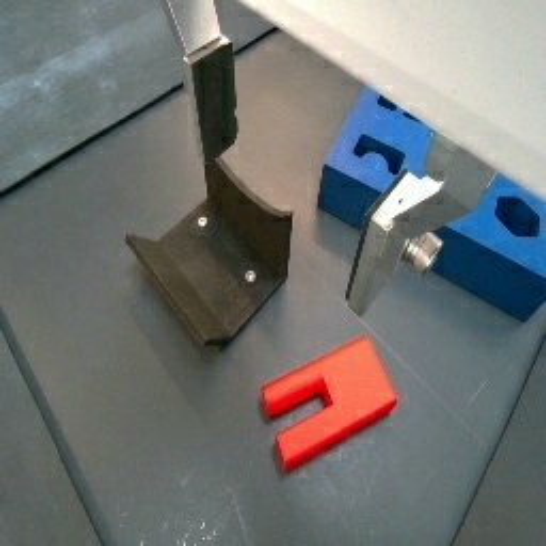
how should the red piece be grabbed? by its outer sides, at the solid end
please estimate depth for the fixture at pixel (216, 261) 0.342m.
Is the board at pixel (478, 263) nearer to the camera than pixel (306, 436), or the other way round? Pixel (306, 436).
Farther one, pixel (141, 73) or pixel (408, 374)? Pixel (141, 73).
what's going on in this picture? a gripper with two metal fingers is held over a dark grey surface with a black bracket-like part, a red slotted piece and a blue block with shaped holes.
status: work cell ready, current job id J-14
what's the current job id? the current job id is J-14.
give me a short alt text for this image gripper above a few colourful parts on a grey work surface.
